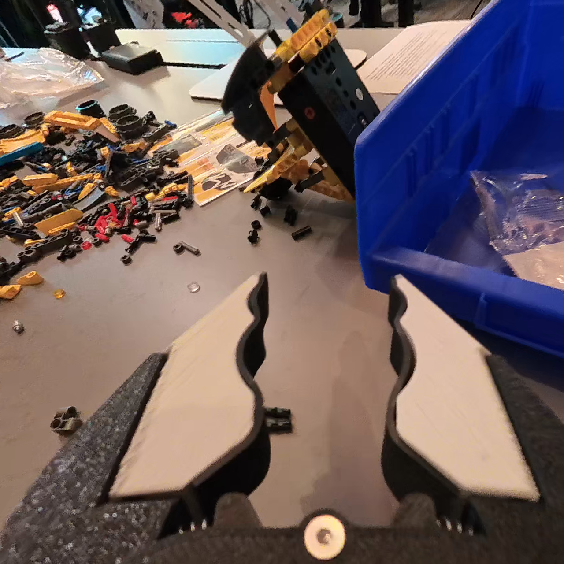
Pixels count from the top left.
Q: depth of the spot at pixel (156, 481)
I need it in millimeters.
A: 64mm.
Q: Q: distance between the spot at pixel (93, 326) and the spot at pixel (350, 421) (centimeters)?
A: 20.2cm.
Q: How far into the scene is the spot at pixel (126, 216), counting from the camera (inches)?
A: 14.5in.
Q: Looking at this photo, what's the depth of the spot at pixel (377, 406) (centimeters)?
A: 17.6cm.
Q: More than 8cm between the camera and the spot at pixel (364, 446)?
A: Yes.
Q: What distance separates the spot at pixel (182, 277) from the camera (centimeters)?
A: 29.1cm.
